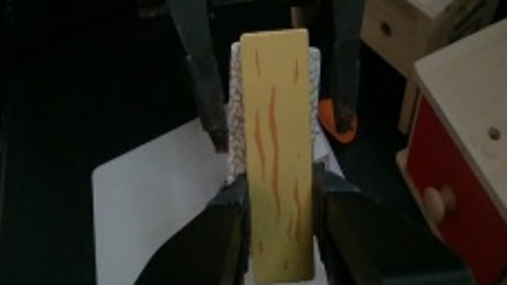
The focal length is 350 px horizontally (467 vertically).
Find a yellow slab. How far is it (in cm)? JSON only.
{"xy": [272, 65], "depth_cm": 12.9}
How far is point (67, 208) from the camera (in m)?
0.407
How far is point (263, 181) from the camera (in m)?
0.132
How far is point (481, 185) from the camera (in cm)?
25.2
